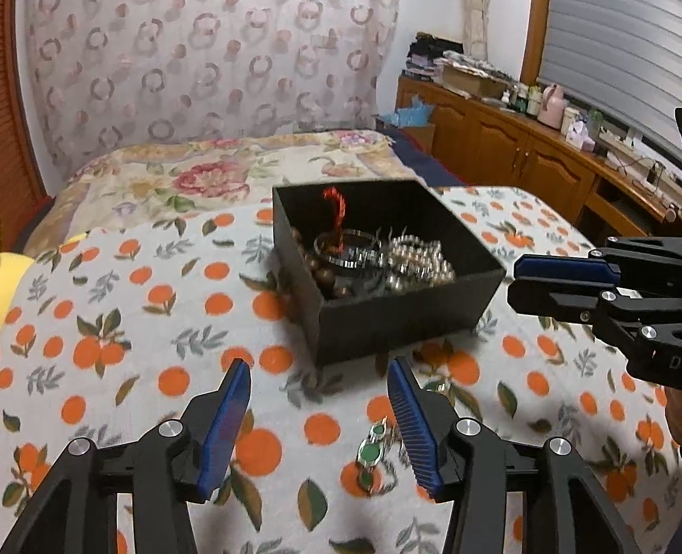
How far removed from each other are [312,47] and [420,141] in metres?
0.888

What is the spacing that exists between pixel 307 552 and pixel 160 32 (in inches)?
82.77

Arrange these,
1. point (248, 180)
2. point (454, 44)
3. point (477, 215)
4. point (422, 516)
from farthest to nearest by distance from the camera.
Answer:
1. point (454, 44)
2. point (248, 180)
3. point (477, 215)
4. point (422, 516)

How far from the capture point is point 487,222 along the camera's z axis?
1.160 ft

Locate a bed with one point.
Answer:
[226, 177]

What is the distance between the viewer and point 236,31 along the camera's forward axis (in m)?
1.411

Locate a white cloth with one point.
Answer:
(119, 325)

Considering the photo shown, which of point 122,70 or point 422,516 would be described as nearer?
point 422,516

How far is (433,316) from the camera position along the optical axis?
197 mm

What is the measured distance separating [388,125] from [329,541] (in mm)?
2017

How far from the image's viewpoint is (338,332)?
0.563 feet

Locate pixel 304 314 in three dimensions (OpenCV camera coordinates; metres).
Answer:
(-0.022, 0.022, 0.196)

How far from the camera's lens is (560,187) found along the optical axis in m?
1.157

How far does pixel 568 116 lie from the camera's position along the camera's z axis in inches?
47.26

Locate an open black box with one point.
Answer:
[405,315]

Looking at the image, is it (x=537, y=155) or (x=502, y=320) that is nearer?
(x=502, y=320)

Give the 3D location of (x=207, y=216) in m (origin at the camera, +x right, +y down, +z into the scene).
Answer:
(-0.132, -0.061, 0.302)

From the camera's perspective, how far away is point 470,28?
1541 mm

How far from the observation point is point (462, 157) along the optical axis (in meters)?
1.673

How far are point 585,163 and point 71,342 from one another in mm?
1559
